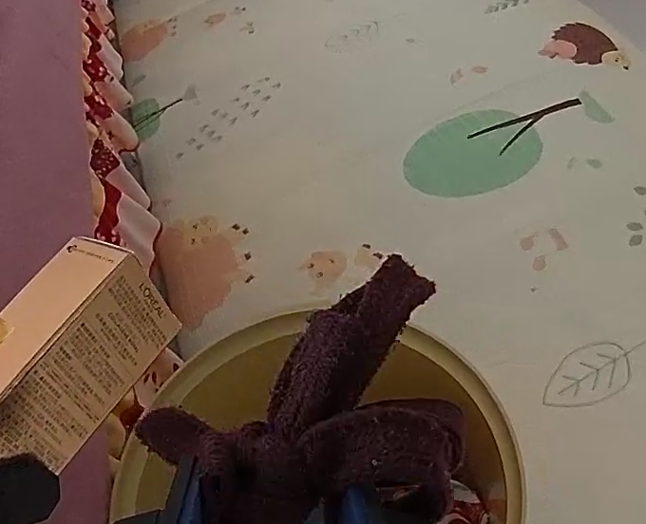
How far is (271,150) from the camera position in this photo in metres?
0.935

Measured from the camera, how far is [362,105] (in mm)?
939

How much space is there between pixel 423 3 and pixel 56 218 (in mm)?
878

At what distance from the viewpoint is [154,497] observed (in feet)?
1.318

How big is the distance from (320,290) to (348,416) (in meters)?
0.652

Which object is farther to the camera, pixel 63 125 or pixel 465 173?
pixel 465 173

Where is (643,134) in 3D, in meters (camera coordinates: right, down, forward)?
(0.479, -0.200, 0.765)

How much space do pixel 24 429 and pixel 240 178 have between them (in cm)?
79.3

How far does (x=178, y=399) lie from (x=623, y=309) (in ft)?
1.703

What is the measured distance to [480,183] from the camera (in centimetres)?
79.1

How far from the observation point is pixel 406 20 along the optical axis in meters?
1.049

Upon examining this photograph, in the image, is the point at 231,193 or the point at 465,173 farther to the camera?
the point at 231,193

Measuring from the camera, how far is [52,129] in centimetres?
55.5

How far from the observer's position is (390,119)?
906 mm

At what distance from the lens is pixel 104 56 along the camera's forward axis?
94.9 cm

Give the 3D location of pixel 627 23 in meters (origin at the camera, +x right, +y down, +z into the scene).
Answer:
(0.571, -0.455, 0.919)

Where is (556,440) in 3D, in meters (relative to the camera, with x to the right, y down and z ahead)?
(0.256, 0.186, 0.576)

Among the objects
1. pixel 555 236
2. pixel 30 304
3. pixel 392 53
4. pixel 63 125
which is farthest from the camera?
pixel 392 53

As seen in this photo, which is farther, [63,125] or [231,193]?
[231,193]

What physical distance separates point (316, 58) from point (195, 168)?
0.316m

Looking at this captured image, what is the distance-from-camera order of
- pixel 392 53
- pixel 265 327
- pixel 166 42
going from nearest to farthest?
1. pixel 265 327
2. pixel 392 53
3. pixel 166 42

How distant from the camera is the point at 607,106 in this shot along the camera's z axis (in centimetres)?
81.1

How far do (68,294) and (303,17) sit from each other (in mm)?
1111
